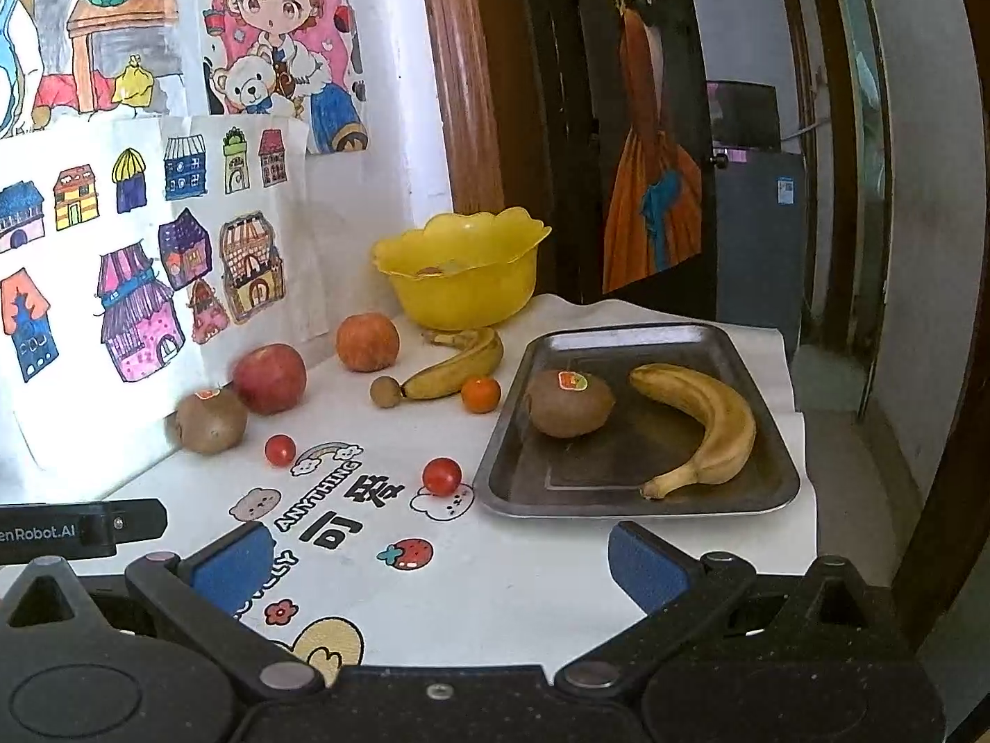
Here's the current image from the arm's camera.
Seen through the back of a slide of this image, which side holds the yellow banana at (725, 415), left or right?
left
With x increasing rightward in the image, would sorting the list [the yellow banana, the kiwi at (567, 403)] by ascending x leave it unchanged?
no
